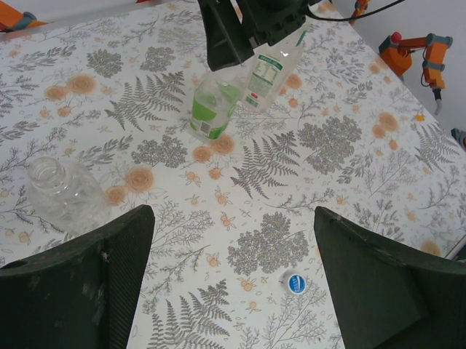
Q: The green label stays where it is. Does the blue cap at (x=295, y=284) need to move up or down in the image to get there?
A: up
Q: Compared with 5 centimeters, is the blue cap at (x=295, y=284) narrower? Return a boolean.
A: true
